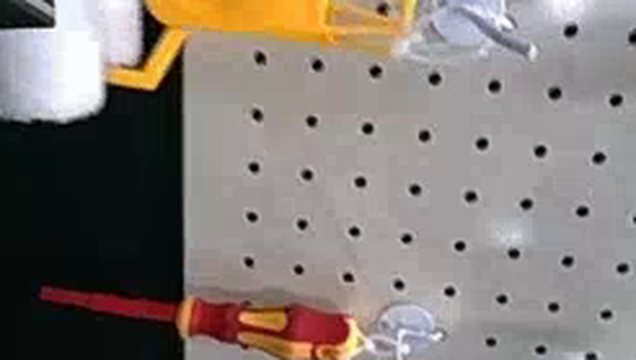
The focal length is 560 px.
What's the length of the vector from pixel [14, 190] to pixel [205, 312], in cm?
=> approx. 15.8 cm
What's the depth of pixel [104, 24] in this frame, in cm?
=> approx. 22.8 cm
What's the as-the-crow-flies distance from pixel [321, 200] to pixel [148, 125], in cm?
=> approx. 11.2 cm
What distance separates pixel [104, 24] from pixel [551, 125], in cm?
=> approx. 21.2 cm
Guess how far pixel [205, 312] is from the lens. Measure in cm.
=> approx. 30.7 cm
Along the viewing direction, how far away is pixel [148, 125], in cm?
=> approx. 33.0 cm
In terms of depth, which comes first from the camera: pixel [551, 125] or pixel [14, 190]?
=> pixel [551, 125]
